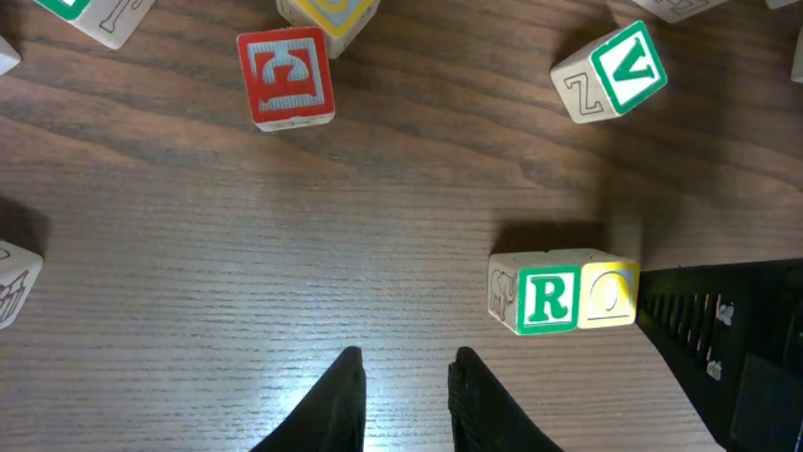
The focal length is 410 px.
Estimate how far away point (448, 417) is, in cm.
20.6
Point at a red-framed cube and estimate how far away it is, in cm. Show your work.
Position in the image: (282, 54)
Edge pixels: (246, 84), (329, 71)
Span in the image = √((329 - 246)² + (84 - 71)²) = 84 px
Real span ≈ 2.8 cm
Distance = focal length × real span / span in the image = 410 × 2.8 / 84 = 13.7 cm
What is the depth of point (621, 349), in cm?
22.5
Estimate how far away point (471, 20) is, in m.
0.182
